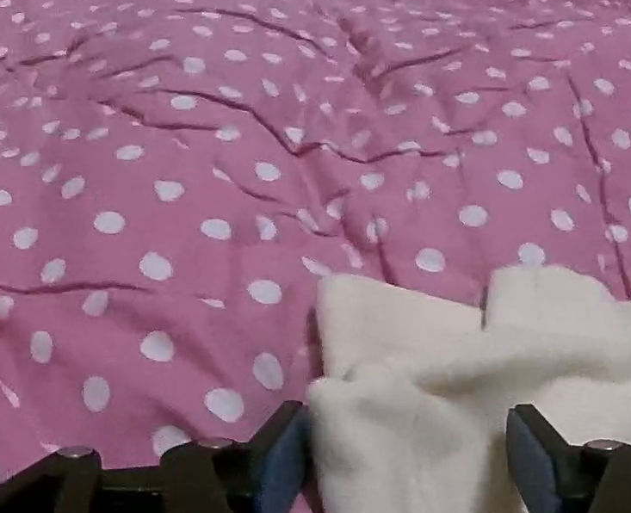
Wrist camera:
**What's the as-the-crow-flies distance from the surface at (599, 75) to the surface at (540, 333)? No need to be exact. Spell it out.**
Six inches

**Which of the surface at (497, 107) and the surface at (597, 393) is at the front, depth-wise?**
The surface at (597, 393)

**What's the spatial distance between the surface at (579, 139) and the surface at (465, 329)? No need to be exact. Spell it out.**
Five inches

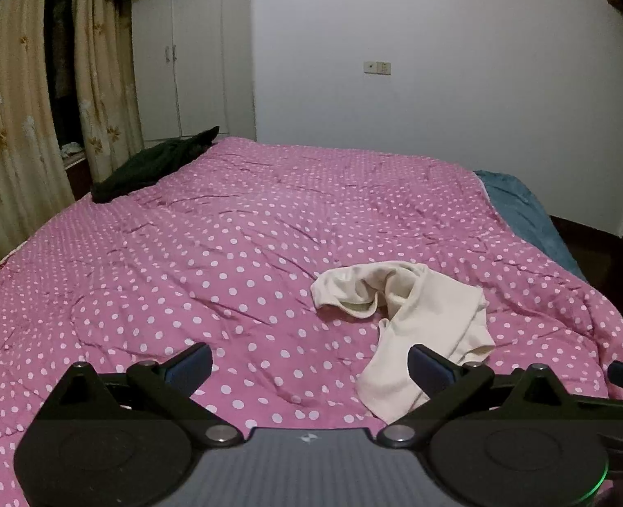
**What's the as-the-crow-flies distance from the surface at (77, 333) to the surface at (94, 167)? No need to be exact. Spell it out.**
Seventy-one inches

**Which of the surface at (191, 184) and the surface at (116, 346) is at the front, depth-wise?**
The surface at (116, 346)

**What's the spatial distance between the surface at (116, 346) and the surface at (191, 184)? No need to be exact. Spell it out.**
Twenty-two inches

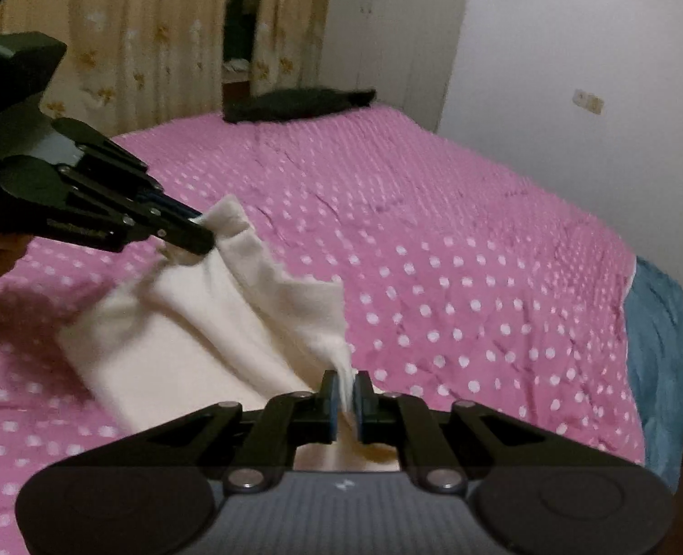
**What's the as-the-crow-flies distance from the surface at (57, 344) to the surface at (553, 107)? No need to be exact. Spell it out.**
Eighty-three inches

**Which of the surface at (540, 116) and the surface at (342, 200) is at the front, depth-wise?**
The surface at (342, 200)

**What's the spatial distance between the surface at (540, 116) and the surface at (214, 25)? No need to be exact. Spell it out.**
Seventy-five inches

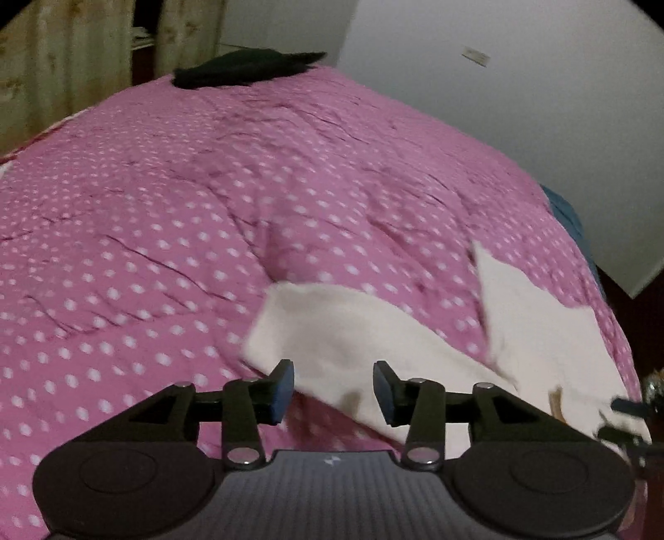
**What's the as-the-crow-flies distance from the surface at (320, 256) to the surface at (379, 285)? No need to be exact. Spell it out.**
Two inches

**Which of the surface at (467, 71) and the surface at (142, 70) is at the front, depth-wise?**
The surface at (142, 70)

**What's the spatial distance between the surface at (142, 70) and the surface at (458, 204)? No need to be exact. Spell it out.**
Seventy-seven inches

